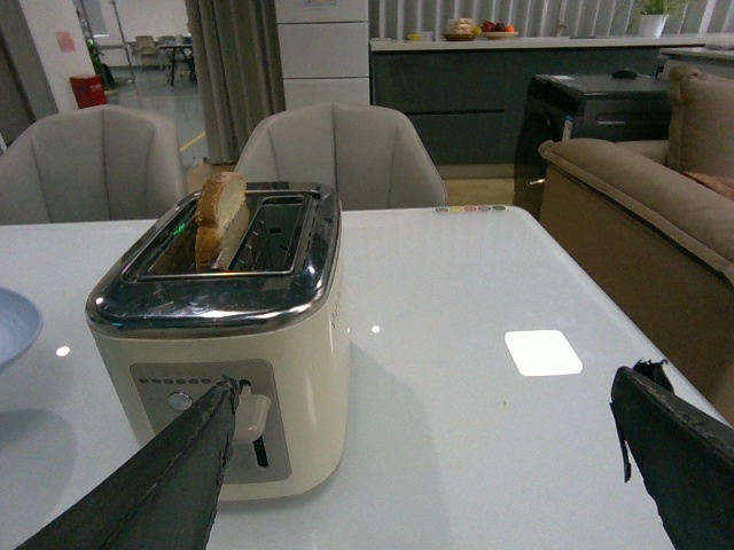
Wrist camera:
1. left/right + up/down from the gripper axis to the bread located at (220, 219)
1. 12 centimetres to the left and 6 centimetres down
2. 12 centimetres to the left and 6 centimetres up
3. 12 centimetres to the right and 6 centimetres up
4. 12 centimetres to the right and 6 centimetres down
1.
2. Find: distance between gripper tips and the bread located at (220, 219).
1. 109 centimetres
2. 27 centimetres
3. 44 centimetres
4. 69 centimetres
2.
